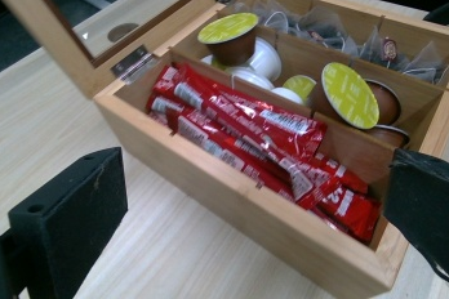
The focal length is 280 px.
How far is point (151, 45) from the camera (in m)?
0.250
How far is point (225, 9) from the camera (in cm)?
28.5
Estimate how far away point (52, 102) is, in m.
0.333
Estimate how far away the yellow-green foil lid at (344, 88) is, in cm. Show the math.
Physical span ≈ 5.3 cm
Edges: (327, 65), (372, 125)
Span in the image = √((372 − 327)² + (125 − 65)²) = 75 px
Depth = focal length × physical span ÷ span in the image = 280 × 5.3 ÷ 75 = 19.8 cm
